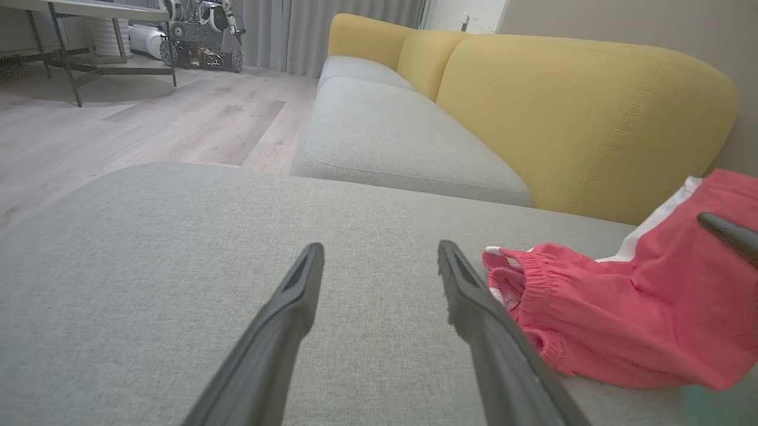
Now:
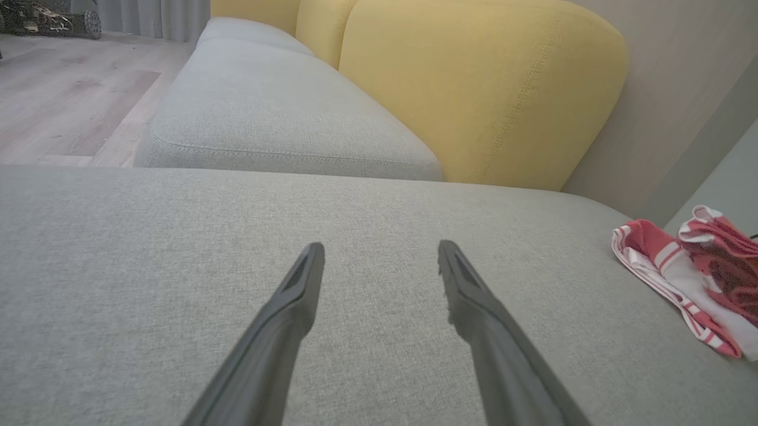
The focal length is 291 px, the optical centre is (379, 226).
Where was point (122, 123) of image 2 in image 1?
[259, 141]
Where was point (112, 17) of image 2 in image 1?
[251, 55]
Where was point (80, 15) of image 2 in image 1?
[229, 53]
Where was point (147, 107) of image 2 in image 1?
[276, 129]
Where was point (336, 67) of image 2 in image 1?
[434, 100]
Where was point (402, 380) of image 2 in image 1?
hidden
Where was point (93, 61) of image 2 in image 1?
[237, 90]
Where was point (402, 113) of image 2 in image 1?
[496, 145]
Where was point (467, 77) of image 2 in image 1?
[563, 116]
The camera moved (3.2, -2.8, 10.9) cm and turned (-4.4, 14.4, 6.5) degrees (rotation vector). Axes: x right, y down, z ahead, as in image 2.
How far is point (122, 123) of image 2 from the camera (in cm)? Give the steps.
In image 1: (259, 141)
Lens distortion: too large to triangulate
Depth ≈ 110.6 cm
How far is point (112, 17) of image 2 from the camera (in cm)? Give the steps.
In image 1: (251, 55)
Lens distortion: too large to triangulate
Depth ≈ 240.7 cm
